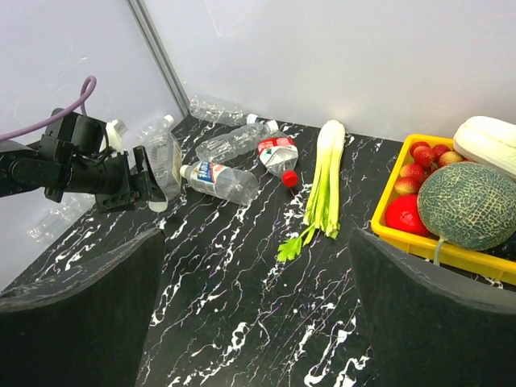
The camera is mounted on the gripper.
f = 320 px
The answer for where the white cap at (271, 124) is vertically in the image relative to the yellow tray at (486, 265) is up.
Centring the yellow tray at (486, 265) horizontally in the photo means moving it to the left.
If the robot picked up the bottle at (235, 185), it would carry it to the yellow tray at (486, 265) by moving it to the right in the frame.
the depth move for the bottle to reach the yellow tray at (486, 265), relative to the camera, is closer
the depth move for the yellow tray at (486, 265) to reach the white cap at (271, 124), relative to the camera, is farther
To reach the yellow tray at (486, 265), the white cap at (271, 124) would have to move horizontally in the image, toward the right.
